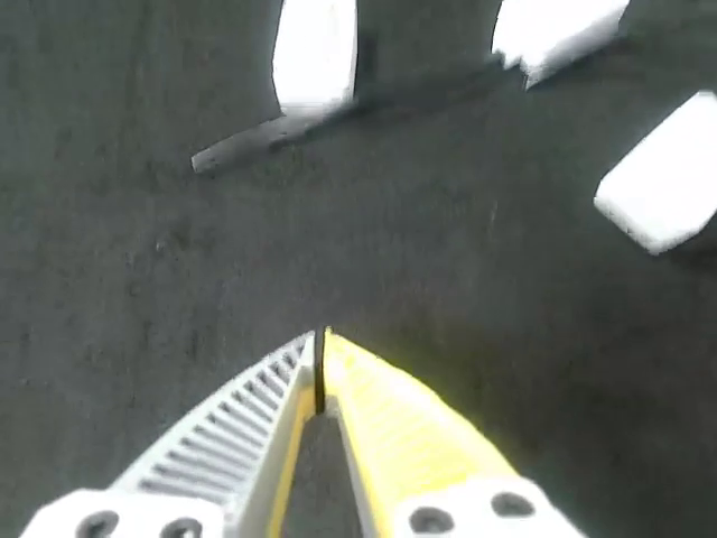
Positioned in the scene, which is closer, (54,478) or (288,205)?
(54,478)

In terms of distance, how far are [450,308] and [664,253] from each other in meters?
0.077

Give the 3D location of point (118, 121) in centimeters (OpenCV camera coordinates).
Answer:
(-9.3, -5.7, 20.8)

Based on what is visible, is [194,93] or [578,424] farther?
[194,93]

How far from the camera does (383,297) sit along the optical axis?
0.174m

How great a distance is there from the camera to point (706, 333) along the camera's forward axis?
16.6 centimetres

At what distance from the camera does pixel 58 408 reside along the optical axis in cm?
16.4

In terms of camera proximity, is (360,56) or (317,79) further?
(360,56)

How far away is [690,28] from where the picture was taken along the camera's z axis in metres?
0.217

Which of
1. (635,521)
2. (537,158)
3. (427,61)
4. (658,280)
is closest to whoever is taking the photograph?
(635,521)

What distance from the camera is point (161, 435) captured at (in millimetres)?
160

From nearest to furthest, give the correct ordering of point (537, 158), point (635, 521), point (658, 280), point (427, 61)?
point (635, 521), point (658, 280), point (537, 158), point (427, 61)

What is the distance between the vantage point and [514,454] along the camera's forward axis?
0.154 metres

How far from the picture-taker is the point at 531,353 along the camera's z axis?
0.165m

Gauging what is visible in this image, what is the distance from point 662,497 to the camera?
14.7 centimetres

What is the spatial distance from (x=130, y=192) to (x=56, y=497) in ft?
0.347

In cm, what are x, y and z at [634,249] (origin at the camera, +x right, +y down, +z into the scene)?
(10.0, -0.5, 17.8)

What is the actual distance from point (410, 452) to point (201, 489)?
3.4cm

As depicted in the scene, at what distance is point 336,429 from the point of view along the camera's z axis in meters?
0.158

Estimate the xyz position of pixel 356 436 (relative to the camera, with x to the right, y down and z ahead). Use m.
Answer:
(0.002, 0.032, 0.093)

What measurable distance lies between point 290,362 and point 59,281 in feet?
0.373

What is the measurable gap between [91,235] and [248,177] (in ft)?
0.200

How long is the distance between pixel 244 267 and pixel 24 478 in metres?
0.093
